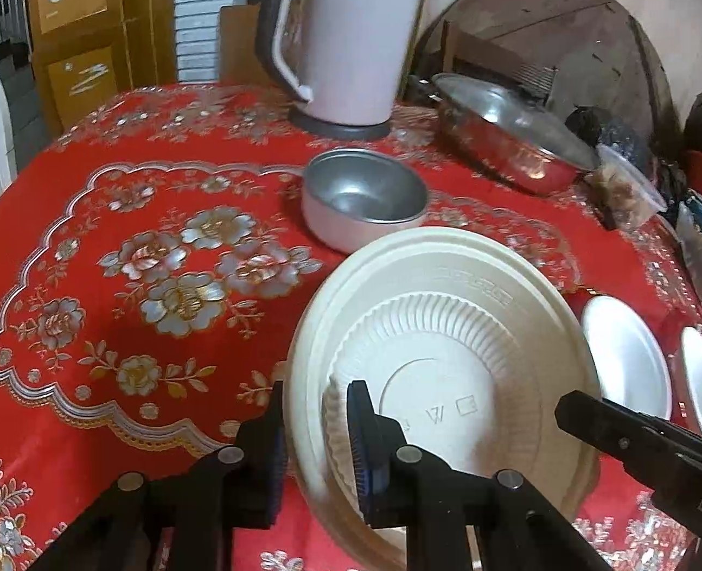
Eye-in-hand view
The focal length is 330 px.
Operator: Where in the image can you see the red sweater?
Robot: Not found
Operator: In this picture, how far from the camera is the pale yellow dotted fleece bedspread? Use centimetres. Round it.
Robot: Pale yellow dotted fleece bedspread not visible
Operator: Find the pink bowl and give the pixel.
Robot: (363, 199)
Operator: what depth is the pink kettle at
Use centimetres. Round it.
Robot: 30
